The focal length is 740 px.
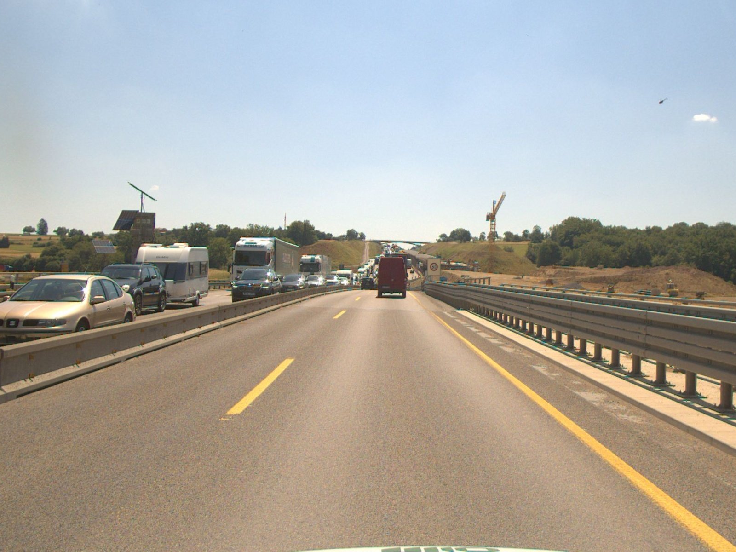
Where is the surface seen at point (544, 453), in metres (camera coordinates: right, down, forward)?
(1.54, 1.48, 6.45)

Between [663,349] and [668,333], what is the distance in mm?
406

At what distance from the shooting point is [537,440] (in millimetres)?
6952

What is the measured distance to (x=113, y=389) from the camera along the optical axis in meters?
9.94

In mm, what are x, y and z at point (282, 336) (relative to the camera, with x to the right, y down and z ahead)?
(-2109, 1414, 18399)

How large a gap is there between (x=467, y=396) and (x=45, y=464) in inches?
202

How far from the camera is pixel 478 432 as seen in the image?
7381 mm

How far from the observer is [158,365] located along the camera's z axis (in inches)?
489

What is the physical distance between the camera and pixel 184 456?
639 cm

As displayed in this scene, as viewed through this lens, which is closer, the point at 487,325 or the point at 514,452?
the point at 514,452

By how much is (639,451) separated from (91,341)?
8328 mm

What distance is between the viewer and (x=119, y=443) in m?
6.75

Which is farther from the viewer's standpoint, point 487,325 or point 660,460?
point 487,325

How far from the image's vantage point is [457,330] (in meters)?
20.5

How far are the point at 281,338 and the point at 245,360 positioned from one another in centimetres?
446

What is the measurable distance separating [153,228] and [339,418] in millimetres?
40552

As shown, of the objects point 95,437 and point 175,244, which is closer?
point 95,437

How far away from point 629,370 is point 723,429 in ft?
14.9

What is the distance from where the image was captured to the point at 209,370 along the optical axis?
1188 centimetres

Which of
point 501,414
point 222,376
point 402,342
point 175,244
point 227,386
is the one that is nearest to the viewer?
point 501,414

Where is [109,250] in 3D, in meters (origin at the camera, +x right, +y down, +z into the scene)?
(-15.93, -1.51, 46.60)

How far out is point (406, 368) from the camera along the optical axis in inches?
482

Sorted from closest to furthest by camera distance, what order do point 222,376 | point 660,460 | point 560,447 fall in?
1. point 660,460
2. point 560,447
3. point 222,376
